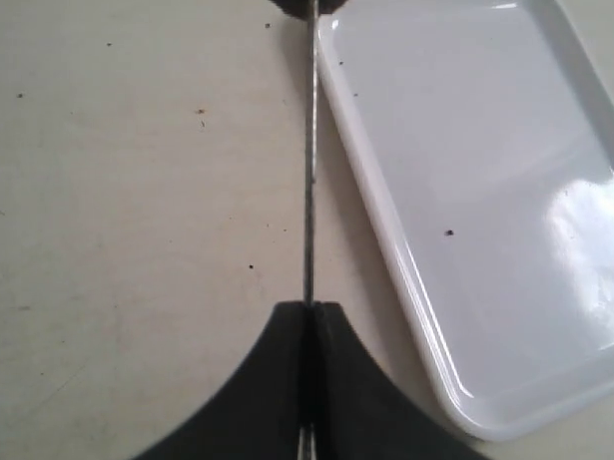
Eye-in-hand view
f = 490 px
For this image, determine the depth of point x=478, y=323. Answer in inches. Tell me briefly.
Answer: 10 in or so.
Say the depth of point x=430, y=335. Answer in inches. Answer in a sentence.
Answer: Point x=430, y=335 sits about 10 in away.
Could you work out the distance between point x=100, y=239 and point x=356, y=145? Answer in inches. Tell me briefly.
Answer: Close to 6 in.
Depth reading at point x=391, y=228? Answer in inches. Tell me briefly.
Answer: Looks like 10 in.
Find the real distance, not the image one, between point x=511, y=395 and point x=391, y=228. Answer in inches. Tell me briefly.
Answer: 4 in or so.
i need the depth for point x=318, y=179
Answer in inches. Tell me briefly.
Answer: Maybe 10 in.
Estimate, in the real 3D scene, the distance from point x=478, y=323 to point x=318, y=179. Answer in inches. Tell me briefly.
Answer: Roughly 4 in in a straight line.
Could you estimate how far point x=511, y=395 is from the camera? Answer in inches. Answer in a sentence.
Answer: That's 10 in.
